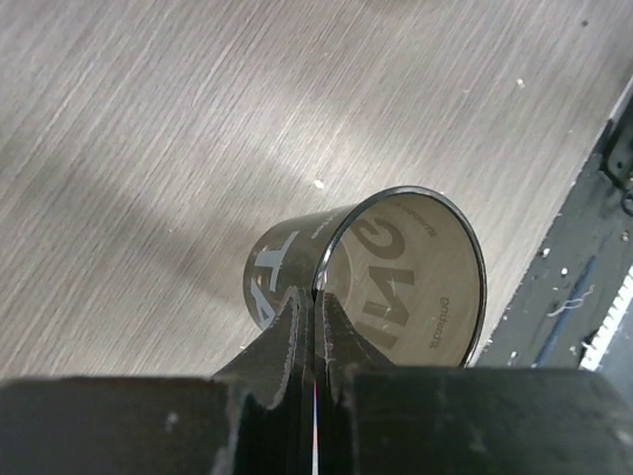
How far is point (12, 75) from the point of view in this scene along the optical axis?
0.232 m

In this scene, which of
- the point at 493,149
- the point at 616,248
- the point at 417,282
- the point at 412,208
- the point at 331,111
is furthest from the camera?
the point at 616,248

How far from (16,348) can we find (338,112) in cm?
22.9

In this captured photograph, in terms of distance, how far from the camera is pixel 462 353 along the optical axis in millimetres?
194

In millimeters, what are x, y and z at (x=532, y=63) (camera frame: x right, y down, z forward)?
(170, -136, 357)

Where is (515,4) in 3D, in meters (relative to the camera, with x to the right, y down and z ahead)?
(0.151, -0.177, 0.345)

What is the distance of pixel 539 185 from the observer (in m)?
0.370

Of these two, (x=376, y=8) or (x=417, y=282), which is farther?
(x=376, y=8)

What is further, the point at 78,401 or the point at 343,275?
the point at 343,275

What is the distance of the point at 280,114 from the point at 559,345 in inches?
12.16

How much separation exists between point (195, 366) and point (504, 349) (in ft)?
0.805

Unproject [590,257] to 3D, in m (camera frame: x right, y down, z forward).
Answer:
(0.240, 0.018, 0.397)

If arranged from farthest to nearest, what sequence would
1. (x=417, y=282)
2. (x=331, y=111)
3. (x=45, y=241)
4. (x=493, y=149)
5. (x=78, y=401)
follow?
(x=493, y=149), (x=331, y=111), (x=45, y=241), (x=417, y=282), (x=78, y=401)

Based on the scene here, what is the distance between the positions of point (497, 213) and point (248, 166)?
0.199 m

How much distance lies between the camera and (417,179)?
1.069 ft

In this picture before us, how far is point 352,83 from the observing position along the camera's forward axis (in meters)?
0.301

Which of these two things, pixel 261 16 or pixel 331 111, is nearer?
pixel 261 16

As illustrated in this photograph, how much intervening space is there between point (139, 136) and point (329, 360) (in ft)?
0.697

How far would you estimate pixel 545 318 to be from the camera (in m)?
0.385

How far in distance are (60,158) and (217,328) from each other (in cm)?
12.8

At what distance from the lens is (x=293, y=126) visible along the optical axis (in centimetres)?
28.9

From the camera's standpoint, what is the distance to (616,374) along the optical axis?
16.62 inches

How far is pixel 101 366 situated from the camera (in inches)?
10.19
